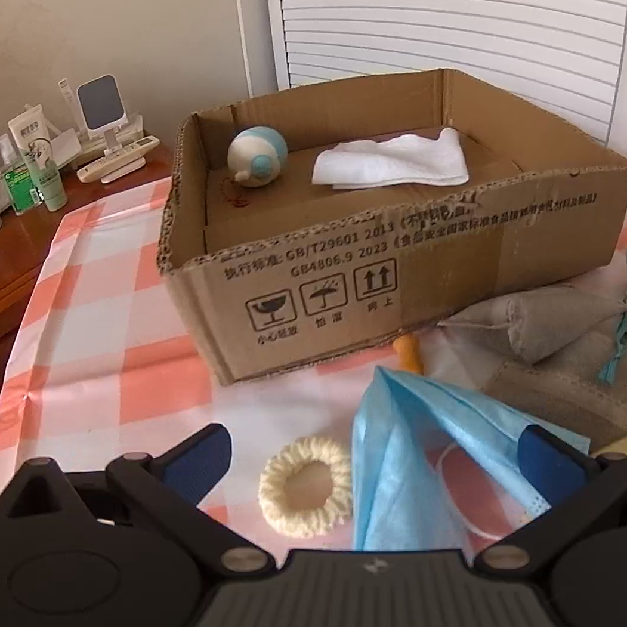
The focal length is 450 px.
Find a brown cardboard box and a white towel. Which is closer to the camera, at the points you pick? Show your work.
Brown cardboard box: pixel (285, 274), depth: about 17.6 cm
White towel: pixel (348, 174), depth: about 30.5 cm
Depths: 17.6 < 30.5
Closer to the camera: brown cardboard box
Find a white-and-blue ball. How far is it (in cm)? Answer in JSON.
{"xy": [259, 150], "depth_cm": 29.6}
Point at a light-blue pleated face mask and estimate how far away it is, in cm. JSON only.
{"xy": [404, 507], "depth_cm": 12.5}
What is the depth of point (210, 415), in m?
0.201
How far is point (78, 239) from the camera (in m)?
0.322
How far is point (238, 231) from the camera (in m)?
0.280
